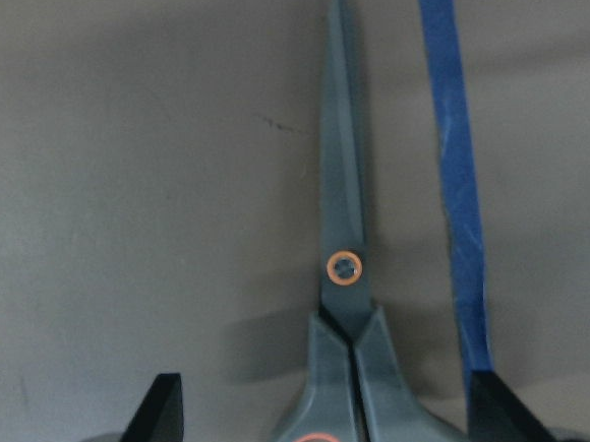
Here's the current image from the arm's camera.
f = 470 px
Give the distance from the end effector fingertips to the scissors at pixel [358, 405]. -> 1.4cm in a straight line.
